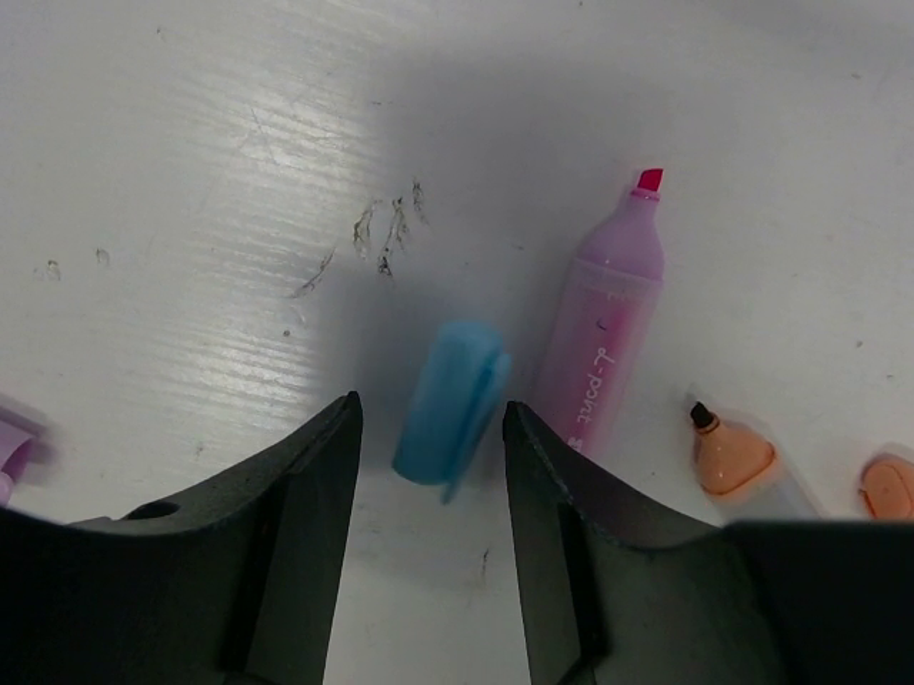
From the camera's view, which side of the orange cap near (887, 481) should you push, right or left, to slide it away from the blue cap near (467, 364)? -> left
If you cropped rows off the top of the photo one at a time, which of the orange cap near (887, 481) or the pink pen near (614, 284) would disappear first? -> the pink pen
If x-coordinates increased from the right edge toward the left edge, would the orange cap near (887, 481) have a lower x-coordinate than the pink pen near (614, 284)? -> yes
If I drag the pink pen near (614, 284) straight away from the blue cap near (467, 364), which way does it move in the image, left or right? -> right
